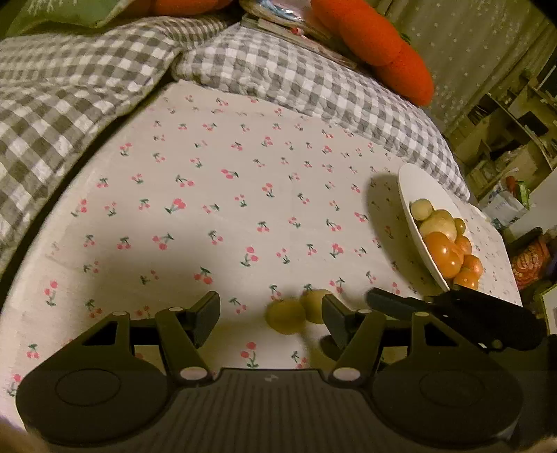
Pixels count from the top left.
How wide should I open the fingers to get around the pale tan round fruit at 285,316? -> 28 mm
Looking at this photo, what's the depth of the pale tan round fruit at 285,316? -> 169 mm
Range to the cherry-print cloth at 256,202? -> 236 mm
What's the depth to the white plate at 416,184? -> 300 mm
